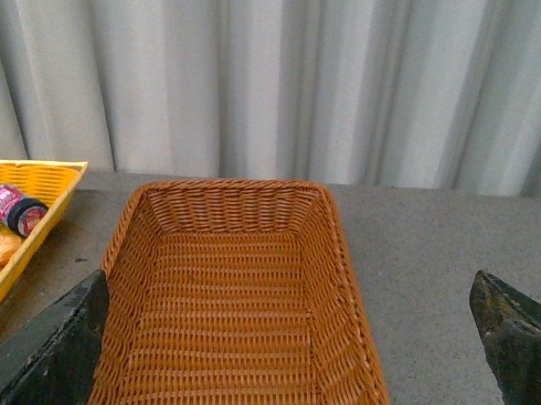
To be level with the basket at (x=237, y=340), the gripper must still advance twenty-one centimetres.
The basket at (x=237, y=340) is positioned to the gripper's left.
To point right at the basket at (x=237, y=340), the image-frame shift for the gripper is down.
